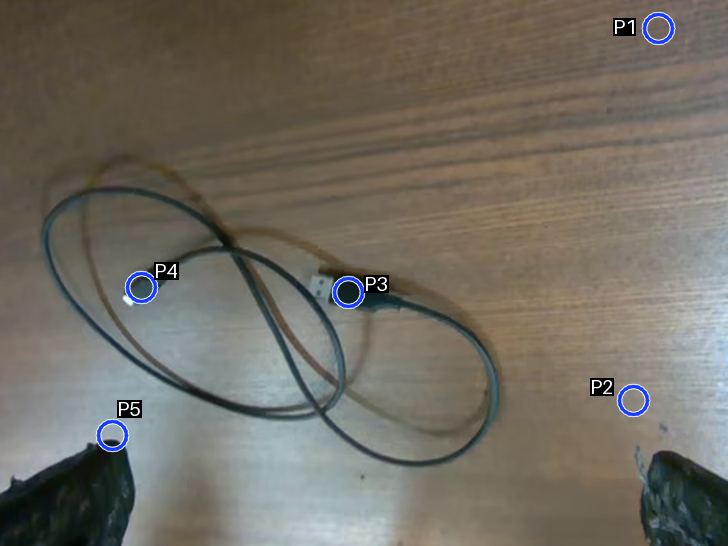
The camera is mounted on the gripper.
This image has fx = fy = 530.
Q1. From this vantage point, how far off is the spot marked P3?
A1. 275 millimetres.

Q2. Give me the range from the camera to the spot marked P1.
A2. 189 millimetres.

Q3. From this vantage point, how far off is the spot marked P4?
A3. 326 millimetres.

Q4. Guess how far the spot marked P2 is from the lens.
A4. 258 millimetres.

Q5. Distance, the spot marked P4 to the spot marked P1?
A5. 294 millimetres.

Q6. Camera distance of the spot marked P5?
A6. 415 millimetres.

